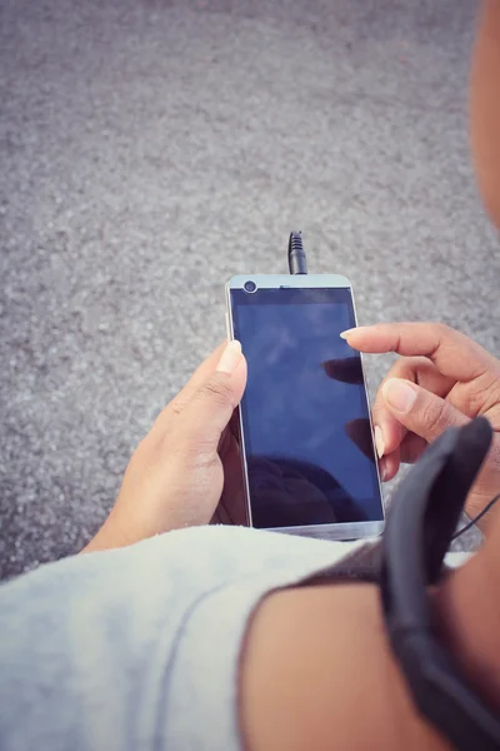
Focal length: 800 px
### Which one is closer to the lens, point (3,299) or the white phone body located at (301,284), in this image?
white phone body located at (301,284)

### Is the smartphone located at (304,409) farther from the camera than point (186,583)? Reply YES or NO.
YES.

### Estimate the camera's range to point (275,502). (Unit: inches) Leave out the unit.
15.6

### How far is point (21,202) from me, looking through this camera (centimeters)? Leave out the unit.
57.2

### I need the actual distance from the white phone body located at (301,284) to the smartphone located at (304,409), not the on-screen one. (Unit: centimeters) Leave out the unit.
6.8

